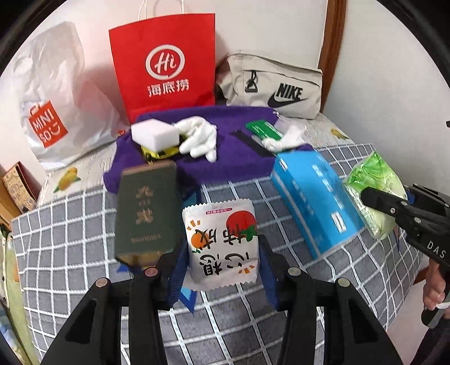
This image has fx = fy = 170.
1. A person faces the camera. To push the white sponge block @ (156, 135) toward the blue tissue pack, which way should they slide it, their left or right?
left
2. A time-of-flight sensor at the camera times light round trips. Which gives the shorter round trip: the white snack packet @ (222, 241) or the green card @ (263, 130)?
the white snack packet
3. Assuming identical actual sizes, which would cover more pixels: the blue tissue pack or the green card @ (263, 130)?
the blue tissue pack
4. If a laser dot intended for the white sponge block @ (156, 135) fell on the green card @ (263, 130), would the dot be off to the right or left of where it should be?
right
